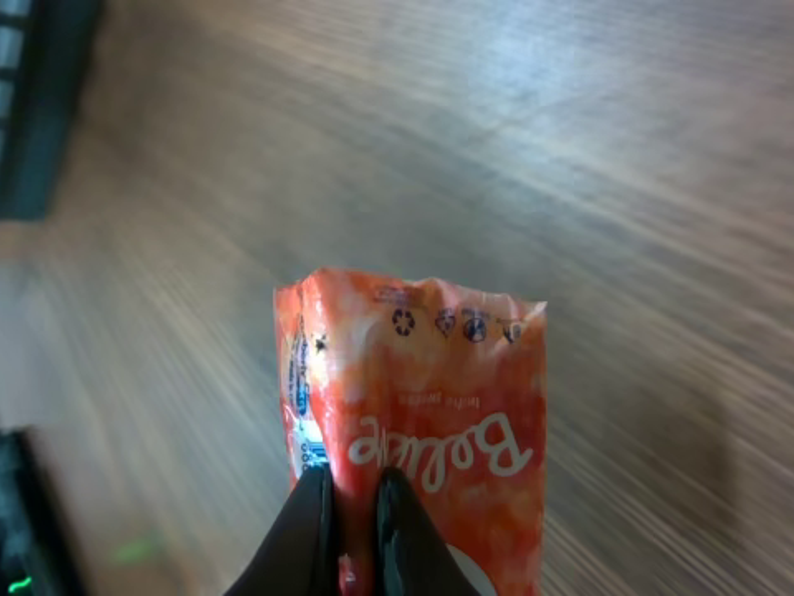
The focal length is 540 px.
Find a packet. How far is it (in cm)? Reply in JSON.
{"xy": [412, 356], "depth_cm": 9.2}
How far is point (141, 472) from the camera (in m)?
0.313
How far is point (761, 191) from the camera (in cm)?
12.6
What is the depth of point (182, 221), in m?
0.294
